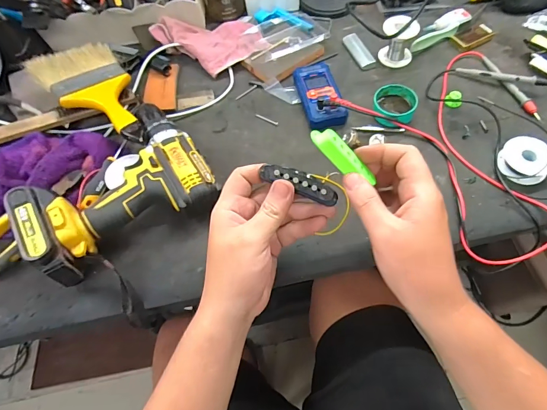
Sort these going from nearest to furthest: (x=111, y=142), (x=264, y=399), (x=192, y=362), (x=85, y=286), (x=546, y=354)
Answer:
(x=192, y=362) < (x=85, y=286) < (x=111, y=142) < (x=264, y=399) < (x=546, y=354)

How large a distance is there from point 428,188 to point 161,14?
1.825 ft

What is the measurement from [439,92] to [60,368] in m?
1.233

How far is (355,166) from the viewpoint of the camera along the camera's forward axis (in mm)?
306

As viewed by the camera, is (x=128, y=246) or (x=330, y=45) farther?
(x=330, y=45)

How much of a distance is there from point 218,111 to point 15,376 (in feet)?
3.687

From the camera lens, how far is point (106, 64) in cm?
53.5

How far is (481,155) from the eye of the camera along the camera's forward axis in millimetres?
433

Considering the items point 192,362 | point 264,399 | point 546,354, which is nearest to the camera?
point 192,362

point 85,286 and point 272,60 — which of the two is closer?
point 85,286

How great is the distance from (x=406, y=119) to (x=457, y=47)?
19.3 cm

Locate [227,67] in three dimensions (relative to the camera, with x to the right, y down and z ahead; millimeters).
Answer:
(-73, -225, 559)

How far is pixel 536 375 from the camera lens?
259mm

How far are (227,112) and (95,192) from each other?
0.217 metres

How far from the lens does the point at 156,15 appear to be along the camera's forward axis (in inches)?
23.37

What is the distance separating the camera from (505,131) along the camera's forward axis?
17.10 inches

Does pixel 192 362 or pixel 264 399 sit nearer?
pixel 192 362

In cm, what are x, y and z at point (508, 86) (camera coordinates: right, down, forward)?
(35.3, -17.8, 47.1)

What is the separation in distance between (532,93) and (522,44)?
0.109 m

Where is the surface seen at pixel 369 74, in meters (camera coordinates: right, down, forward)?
(0.159, -0.214, 0.537)

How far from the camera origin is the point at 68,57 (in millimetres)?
530

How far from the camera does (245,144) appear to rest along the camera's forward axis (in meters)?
0.490

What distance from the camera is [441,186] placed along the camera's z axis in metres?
0.419
